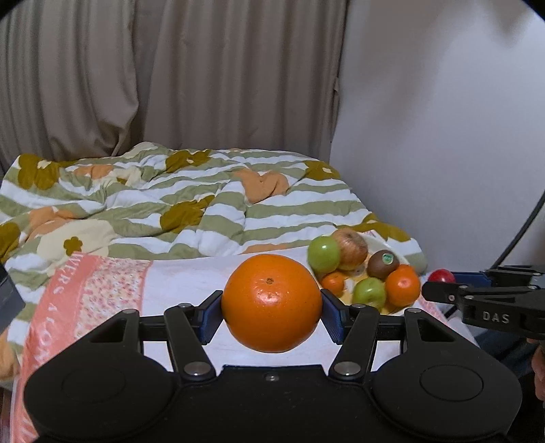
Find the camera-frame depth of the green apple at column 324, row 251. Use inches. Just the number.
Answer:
14.5
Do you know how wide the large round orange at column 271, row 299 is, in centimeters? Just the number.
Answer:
5.3
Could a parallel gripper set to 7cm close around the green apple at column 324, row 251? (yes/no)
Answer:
Yes
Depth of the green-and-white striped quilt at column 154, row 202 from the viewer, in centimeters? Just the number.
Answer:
82.1
